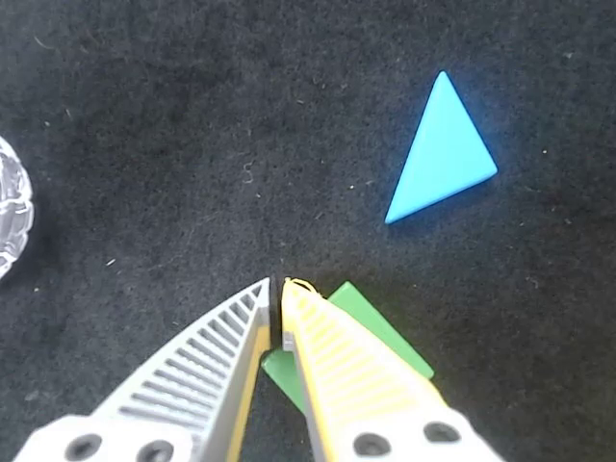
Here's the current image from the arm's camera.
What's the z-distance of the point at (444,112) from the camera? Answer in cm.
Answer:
12.4cm
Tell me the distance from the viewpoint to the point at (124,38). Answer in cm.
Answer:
14.3cm
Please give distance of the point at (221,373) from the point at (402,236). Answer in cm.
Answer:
6.7cm
